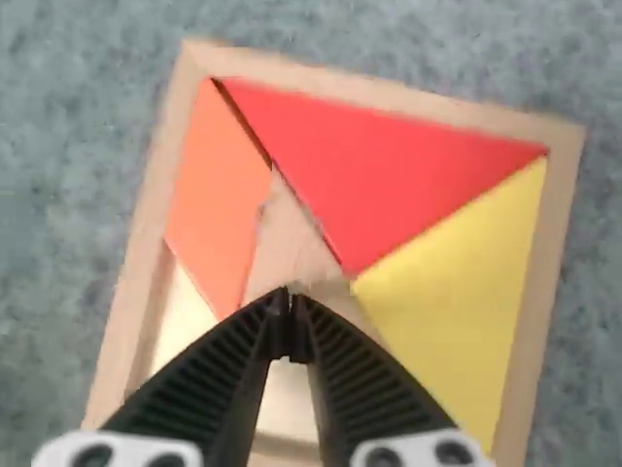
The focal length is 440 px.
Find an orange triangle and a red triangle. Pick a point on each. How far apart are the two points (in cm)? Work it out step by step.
Orange triangle: pixel (219, 214), depth ≈ 13.3 cm
Red triangle: pixel (380, 185), depth ≈ 13.4 cm
Gap across the image ≈ 5.0 cm
Depth gap = 13.4 - 13.3 = 0.1 cm
Straight-line distance = √(gap across the image² + depth gap²) = √(5.0² + 0.1²) = 5.0 cm
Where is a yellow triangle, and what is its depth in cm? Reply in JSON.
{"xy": [466, 310], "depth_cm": 13.0}
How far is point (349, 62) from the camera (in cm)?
13.8
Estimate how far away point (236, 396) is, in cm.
8.8
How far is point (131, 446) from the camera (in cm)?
7.2
